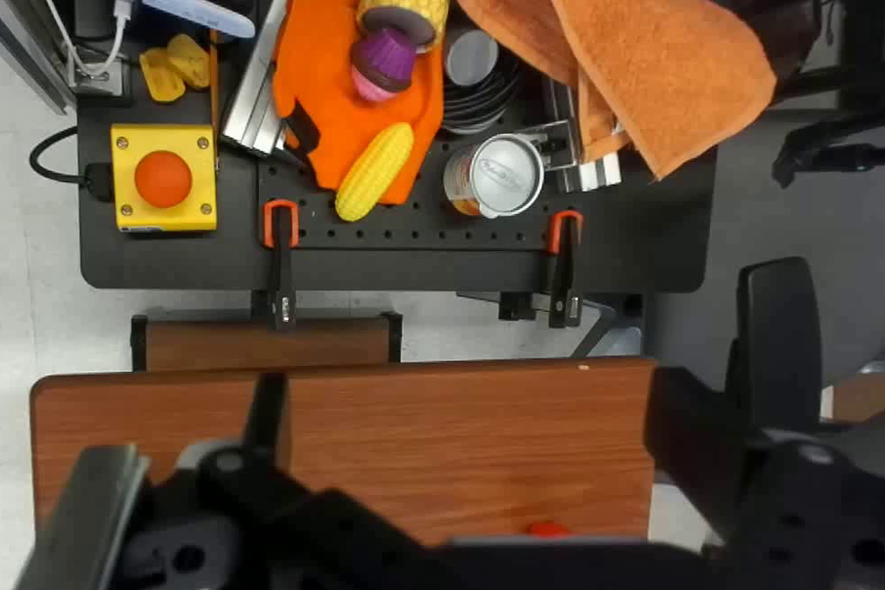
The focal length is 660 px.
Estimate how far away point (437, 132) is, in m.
0.542
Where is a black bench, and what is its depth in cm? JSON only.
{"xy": [405, 265], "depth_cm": 59.8}
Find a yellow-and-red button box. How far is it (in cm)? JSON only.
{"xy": [166, 179], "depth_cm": 48.6}
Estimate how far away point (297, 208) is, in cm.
55.1
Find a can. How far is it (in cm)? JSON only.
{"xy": [498, 173], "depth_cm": 53.9}
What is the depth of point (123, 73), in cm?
49.7
